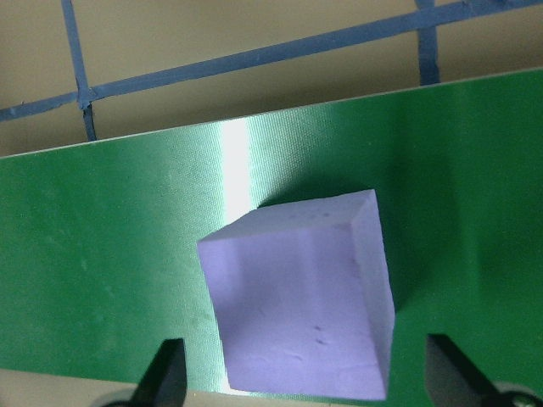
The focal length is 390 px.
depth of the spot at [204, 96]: 10.5 inches
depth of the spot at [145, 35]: 10.7 inches
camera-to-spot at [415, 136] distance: 6.5 inches
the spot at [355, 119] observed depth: 6.7 inches
